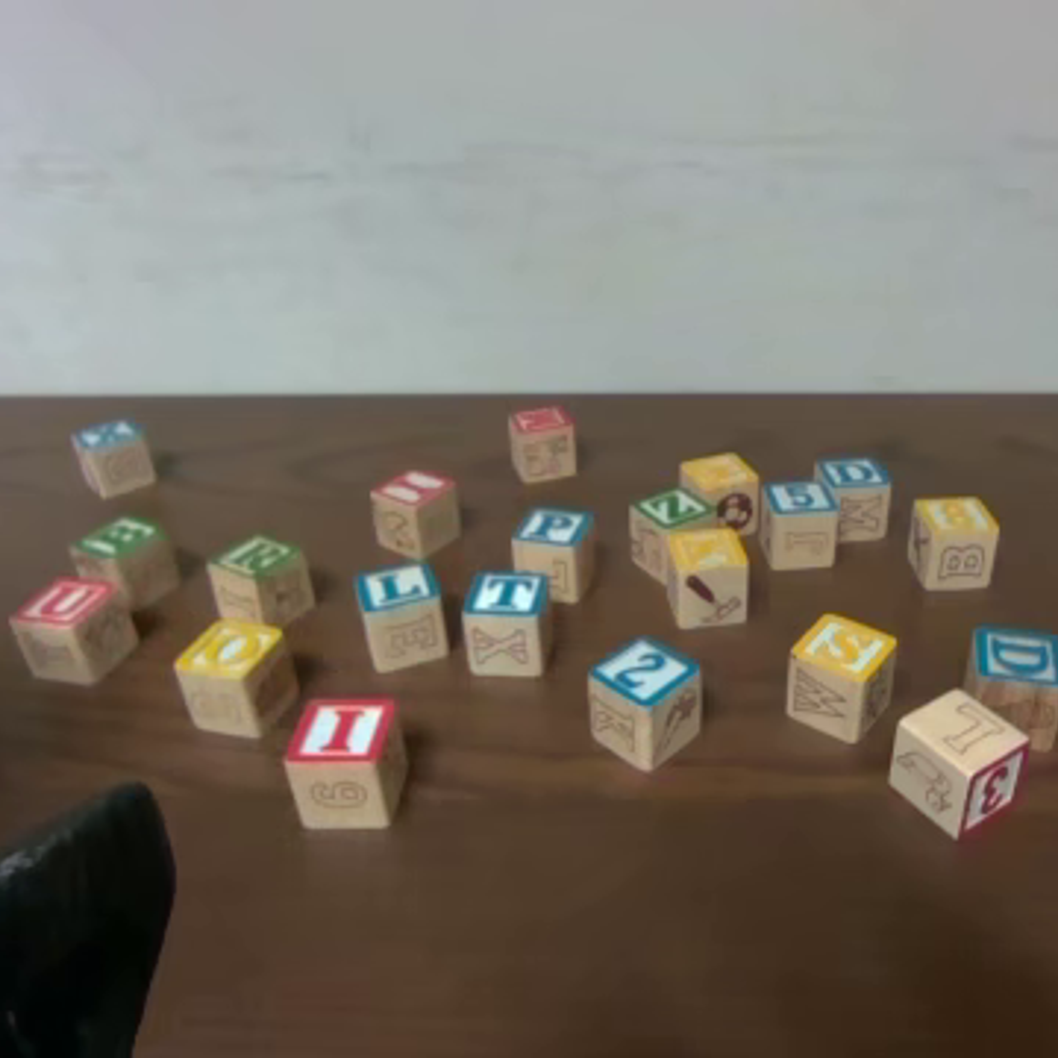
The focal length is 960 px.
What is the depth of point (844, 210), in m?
0.564
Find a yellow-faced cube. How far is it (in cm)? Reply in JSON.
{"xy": [956, 527], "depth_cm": 42.0}
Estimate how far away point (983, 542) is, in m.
0.420
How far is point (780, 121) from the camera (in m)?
0.540
